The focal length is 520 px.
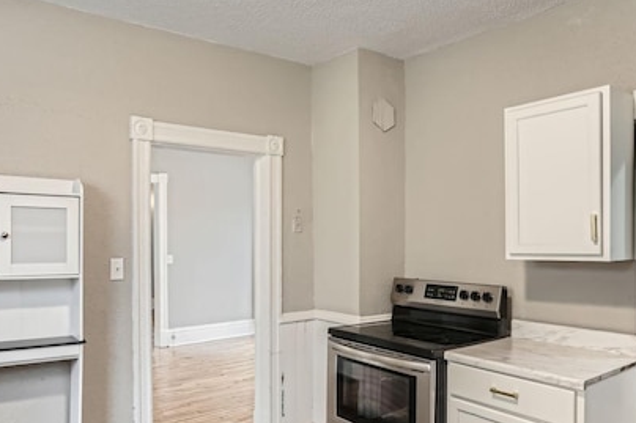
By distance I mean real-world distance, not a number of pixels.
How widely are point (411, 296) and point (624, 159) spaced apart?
1.44 m

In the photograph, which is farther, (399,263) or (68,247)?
(399,263)

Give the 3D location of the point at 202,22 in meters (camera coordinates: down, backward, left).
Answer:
(-1.09, -2.98, 0.67)

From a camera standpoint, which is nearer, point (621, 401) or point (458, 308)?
point (621, 401)

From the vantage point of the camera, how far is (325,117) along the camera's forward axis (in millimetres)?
3709

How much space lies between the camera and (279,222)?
3.54 m

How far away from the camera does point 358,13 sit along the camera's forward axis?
296 centimetres

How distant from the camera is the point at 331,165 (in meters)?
3.65

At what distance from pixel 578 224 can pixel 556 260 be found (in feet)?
0.94

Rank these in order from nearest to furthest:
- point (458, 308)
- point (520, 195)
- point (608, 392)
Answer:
point (608, 392)
point (520, 195)
point (458, 308)

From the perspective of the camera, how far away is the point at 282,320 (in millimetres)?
3513

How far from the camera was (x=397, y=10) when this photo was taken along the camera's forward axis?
9.69 feet

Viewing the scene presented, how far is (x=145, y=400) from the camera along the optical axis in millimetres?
2835

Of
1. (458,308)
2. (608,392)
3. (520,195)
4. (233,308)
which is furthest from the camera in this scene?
(233,308)

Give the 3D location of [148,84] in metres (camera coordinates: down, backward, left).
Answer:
(-0.75, -2.99, 1.00)

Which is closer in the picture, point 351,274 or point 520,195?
point 520,195

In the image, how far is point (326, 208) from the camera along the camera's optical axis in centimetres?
367

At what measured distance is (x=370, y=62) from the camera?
3550mm

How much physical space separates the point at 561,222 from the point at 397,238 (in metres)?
1.24

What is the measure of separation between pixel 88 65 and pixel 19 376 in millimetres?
1707

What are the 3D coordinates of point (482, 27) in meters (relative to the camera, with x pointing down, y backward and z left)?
(-1.07, -3.22, -0.94)

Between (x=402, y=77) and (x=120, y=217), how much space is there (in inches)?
84.7

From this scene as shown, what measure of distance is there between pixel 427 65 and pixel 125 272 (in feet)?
7.77
